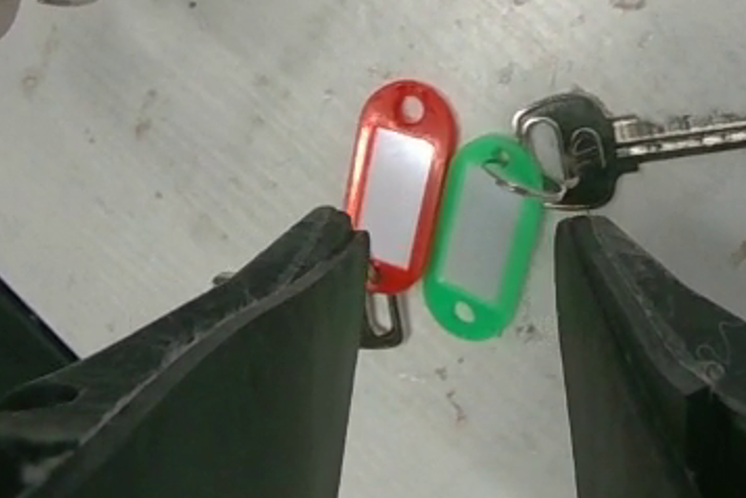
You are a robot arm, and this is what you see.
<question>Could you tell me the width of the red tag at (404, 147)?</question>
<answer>Best guess: 0.021 m.</answer>
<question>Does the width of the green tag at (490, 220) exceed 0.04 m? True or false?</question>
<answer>false</answer>
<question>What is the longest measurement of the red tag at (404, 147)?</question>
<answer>I'd put the red tag at (404, 147) at 0.047 m.</answer>
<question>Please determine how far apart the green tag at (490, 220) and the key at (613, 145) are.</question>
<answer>It comes to 0.033 m.</answer>
